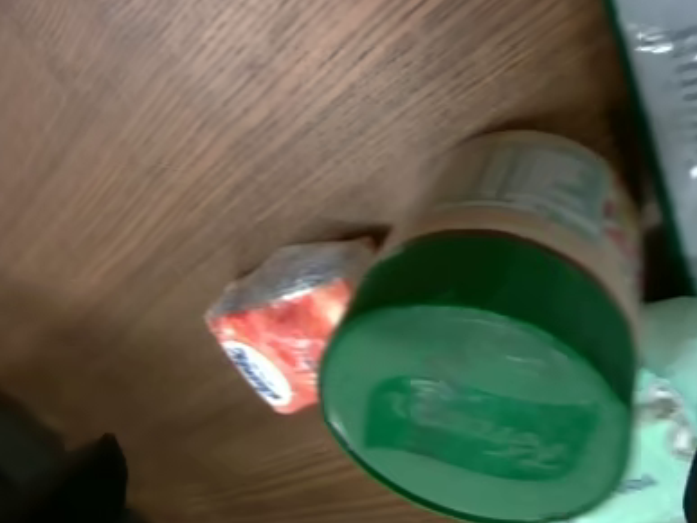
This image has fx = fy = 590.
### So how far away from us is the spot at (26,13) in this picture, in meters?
0.213

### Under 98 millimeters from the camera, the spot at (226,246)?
no

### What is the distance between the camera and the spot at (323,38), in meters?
0.174

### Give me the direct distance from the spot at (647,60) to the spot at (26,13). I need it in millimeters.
204

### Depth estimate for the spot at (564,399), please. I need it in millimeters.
103

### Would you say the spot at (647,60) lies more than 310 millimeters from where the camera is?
no

